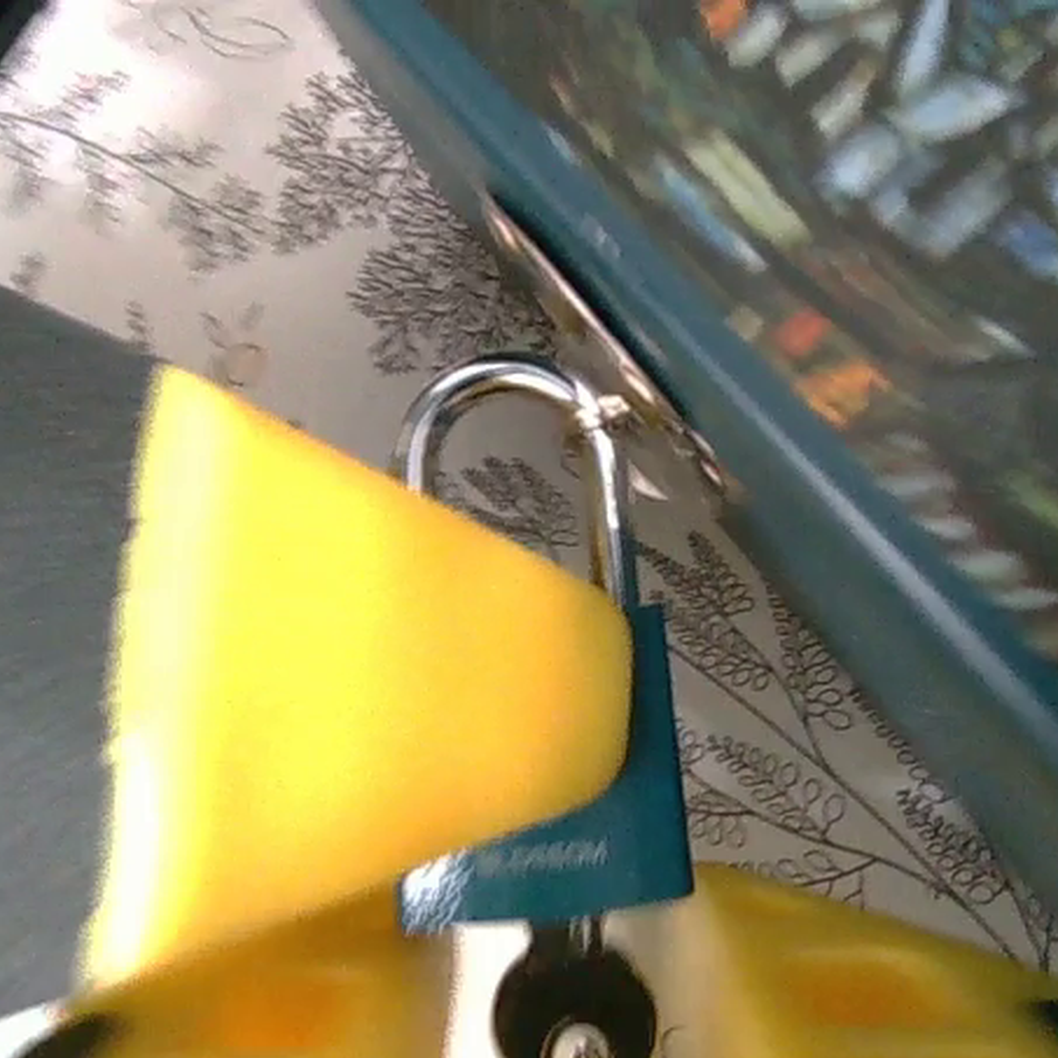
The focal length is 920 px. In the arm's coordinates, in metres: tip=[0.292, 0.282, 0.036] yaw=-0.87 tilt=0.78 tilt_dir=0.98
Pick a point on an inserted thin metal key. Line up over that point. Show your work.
Inserted thin metal key: at (568, 1028)
Where the gripper would land: (569, 907)
Gap right in the picture ~ 0.004 m
Gap up in the picture ~ -0.007 m
Picture right, in the arm's axes = (cos(yaw), sin(yaw)) = (cos(-0.87), sin(-0.87)) = (0.645, -0.764)
Picture up, in the arm's axes = (-sin(yaw), cos(yaw)) = (0.764, 0.645)
Move = gap right * picture right + gap up * picture up = 0.004 * (0.645, -0.764) + (-0.007) * (0.764, 0.645) = (-0.003, -0.008) m
Goal = tip + move = (0.292, 0.282) + (-0.003, -0.008) = (0.289, 0.274) m
Distance to move = sqrt((-0.003)**2 + (-0.008)**2) = 0.009 m
Lined up before moving (within 0.02 m)? 0.009 < 0.02, so yes
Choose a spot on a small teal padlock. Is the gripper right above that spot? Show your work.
Small teal padlock: at (601, 869)
Where the gripper would land: (569, 907)
Gap right in the picture ~ 0.009 m
Gap up in the picture ~ 0.004 m
Picture right, in the arm's axes = (cos(yaw), sin(yaw)) = (cos(-0.87), sin(-0.87)) = (0.645, -0.764)
Picture up, in the arm's axes = (-sin(yaw), cos(yaw)) = (0.764, 0.645)
Move = gap right * picture right + gap up * picture up = 0.009 * (0.645, -0.764) + 0.004 * (0.764, 0.645) = (0.009, -0.004) m
Goal = tip + move = (0.292, 0.282) + (0.009, -0.004) = (0.301, 0.278) m
Distance to move = sqrt(0.009**2 + (-0.004)**2) = 0.010 m
Lined up (within 0.02 m)? 0.010 < 0.02, so yes
